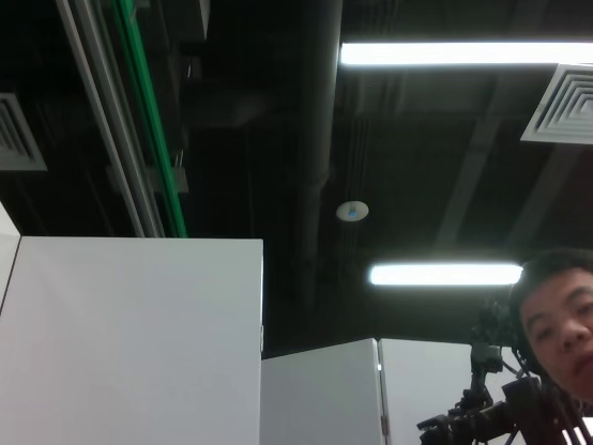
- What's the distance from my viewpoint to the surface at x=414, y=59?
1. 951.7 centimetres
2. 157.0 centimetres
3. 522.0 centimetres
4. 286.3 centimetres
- 4. 286.3 centimetres
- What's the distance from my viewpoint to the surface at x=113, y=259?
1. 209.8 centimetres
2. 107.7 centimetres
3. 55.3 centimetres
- 2. 107.7 centimetres
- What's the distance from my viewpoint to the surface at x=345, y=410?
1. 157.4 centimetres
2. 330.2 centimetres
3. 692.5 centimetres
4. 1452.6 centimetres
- 1. 157.4 centimetres
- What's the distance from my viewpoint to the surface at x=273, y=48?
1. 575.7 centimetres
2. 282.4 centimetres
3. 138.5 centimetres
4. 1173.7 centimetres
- 2. 282.4 centimetres
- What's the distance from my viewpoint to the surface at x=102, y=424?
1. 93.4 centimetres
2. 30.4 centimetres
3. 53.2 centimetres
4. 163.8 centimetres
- 1. 93.4 centimetres
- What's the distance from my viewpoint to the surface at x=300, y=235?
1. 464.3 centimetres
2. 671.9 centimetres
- 1. 464.3 centimetres
